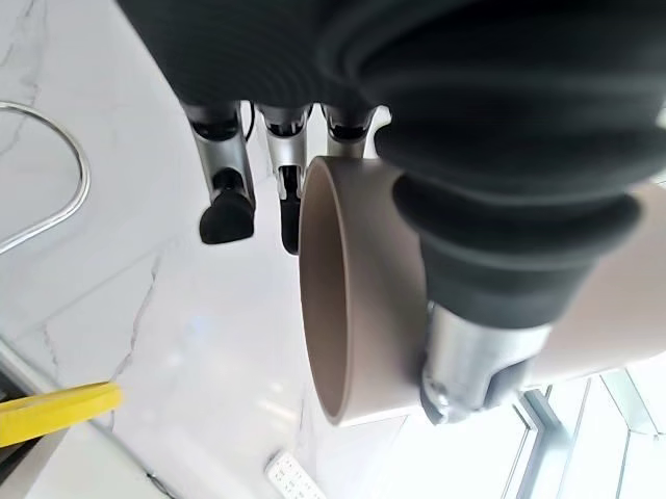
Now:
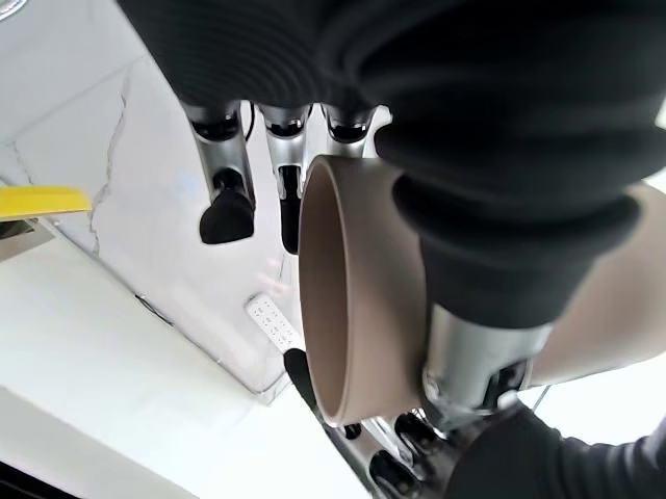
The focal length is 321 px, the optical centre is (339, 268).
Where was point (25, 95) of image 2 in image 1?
[63, 281]
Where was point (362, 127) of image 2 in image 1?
on the gripper
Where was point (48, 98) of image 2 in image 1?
[84, 281]
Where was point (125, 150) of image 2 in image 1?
[150, 318]
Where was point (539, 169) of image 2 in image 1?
on the gripper
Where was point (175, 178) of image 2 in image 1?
[196, 337]
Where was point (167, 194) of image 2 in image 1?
[187, 355]
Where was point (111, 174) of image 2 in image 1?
[135, 343]
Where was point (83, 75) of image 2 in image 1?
[119, 258]
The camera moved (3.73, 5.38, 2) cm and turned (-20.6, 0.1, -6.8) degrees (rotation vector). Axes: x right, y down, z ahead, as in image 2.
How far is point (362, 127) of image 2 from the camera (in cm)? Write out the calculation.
Match in image 1: it moves with the camera, so can't triangulate
Depth ≈ 11.5 cm
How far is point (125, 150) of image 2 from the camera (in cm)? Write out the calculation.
Match in image 1: (150, 318)
Lens distortion: small
Without the rotation = (150, 318) rotated by (20.6, -0.1, 6.8) degrees = (147, 178)
Parallax in y = 178 − 150 = 28 px
Pixels from centre = 178 − 268 = -90 px
Depth = (focal length × move down − pixels from centre × move ahead) ÷ parallax = (321 × 5.38 − (-90) × 2) ÷ 28 = (1726.98 − (-180)) ÷ 28 = 1906.98 ÷ 28 = 68.1 cm
